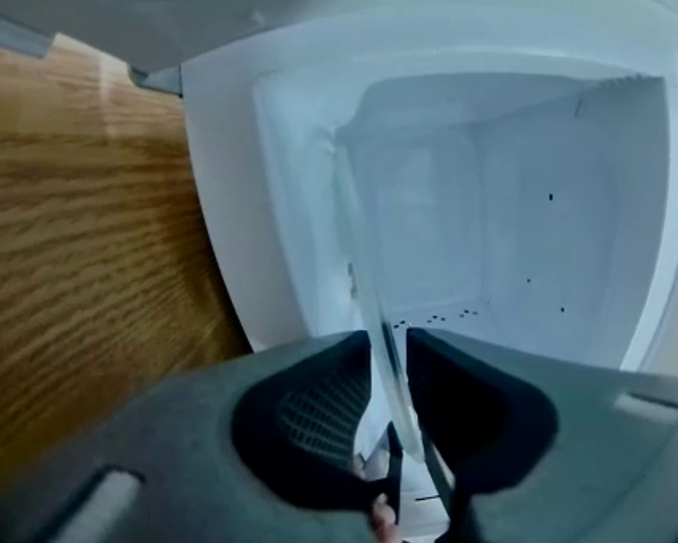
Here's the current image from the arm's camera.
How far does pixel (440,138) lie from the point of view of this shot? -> 9.9 inches
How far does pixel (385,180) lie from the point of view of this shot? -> 11.4 inches
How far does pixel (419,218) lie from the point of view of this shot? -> 12.0 inches
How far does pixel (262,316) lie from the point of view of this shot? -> 3.6 inches
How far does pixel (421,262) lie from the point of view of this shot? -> 13.1 inches
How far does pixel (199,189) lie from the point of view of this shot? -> 2.9 inches
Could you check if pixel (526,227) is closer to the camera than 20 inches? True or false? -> true
